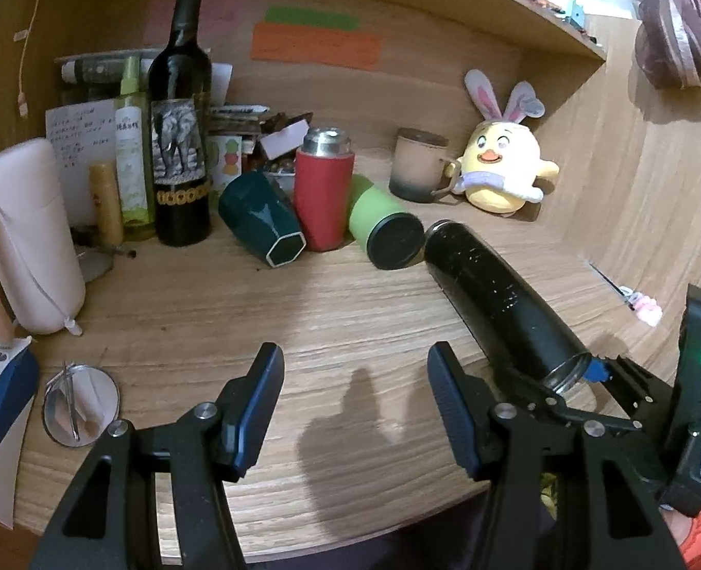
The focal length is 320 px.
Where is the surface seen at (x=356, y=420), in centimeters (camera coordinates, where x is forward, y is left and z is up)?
(18.5, -0.4, -8.5)

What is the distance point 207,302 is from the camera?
25.5cm

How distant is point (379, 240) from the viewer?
12.11 inches

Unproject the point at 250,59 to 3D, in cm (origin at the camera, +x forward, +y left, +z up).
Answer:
(37.1, 15.4, 33.9)

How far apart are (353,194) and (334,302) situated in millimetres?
143

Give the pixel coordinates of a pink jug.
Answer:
(23, 240)

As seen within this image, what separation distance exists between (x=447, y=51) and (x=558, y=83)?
0.222 m

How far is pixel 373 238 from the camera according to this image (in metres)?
0.303

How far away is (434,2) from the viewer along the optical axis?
317mm

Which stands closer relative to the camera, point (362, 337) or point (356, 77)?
point (362, 337)

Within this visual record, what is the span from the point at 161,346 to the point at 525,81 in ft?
2.404

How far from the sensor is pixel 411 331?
26.1 centimetres

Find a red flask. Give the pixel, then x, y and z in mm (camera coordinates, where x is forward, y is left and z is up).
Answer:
[325, 194], at (307, 26, 91)

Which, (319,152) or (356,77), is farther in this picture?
(356,77)

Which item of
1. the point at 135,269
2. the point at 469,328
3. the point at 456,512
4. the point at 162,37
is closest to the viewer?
the point at 456,512

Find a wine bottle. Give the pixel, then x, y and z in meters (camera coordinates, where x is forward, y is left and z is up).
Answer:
(178, 143), at (0.252, 0.168, 0.135)

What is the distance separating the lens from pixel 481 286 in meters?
0.240

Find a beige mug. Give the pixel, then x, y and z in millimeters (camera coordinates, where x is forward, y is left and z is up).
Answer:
(416, 170), at (483, -108, 185)

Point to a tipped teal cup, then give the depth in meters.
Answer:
[260,217], 0.288 meters

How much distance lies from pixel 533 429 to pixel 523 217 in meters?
0.603

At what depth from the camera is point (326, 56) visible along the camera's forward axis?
1.321ft

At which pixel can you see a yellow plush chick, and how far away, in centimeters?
[505,170], 46.2 centimeters

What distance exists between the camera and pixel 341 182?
0.306m
